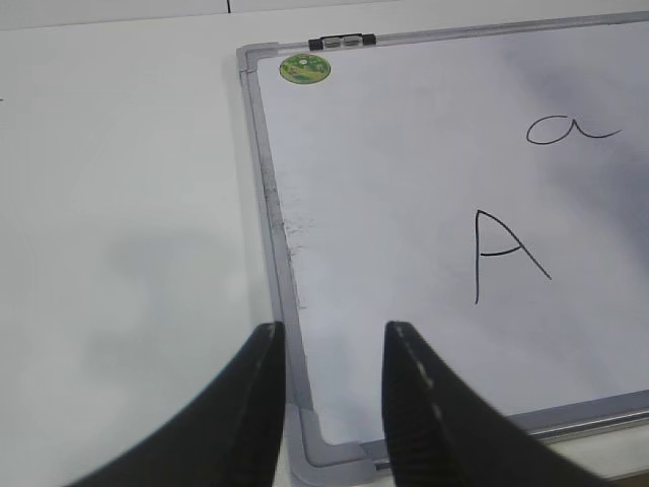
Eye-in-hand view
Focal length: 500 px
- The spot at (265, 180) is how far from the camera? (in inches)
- approximately 16.7 inches
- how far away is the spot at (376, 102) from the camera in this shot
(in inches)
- approximately 19.3 inches
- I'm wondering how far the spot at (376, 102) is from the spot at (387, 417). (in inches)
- approximately 16.3 inches
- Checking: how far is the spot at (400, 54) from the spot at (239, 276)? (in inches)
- approximately 12.6 inches
